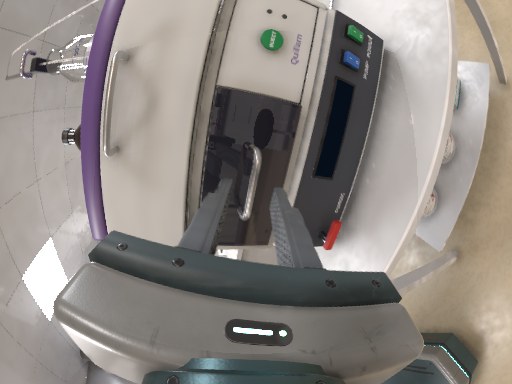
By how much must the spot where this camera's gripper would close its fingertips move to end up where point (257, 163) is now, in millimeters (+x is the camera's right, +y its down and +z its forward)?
(6, -31, 2)

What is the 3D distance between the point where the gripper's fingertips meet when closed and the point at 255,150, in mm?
46

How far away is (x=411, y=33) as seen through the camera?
0.604ft

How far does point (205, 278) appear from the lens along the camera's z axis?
6.4 centimetres

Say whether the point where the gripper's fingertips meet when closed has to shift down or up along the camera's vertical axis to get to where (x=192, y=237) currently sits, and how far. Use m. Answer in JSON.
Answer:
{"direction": "down", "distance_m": 0.022}

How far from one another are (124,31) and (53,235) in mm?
2334

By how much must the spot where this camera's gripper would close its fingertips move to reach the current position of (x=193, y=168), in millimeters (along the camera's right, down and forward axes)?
(-69, -30, 26)

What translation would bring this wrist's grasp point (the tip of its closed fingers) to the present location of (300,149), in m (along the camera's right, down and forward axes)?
(0.064, -0.059, 0.060)

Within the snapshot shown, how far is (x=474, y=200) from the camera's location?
530mm

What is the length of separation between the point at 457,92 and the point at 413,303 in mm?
1019

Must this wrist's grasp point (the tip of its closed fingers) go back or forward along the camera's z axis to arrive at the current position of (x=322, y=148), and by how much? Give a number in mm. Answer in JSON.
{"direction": "forward", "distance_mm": 59}

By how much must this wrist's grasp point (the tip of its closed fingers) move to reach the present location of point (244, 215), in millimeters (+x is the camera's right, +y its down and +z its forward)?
(-9, 25, 24)

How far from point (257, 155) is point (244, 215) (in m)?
0.070

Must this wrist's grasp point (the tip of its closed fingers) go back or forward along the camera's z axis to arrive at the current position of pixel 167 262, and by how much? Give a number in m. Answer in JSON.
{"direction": "back", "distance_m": 0.142}

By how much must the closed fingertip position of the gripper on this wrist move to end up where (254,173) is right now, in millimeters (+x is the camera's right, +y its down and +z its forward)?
(3, -21, 5)

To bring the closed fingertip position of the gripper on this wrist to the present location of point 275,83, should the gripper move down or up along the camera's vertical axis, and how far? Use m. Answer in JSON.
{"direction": "up", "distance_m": 0.131}

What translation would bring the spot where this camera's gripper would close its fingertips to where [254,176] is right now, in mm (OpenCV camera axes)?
(3, -18, 6)

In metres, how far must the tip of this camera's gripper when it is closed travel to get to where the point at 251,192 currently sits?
0.013

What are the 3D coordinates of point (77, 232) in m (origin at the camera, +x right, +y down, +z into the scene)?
(-2.245, 0.509, 1.870)

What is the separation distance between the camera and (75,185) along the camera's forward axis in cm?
181.7
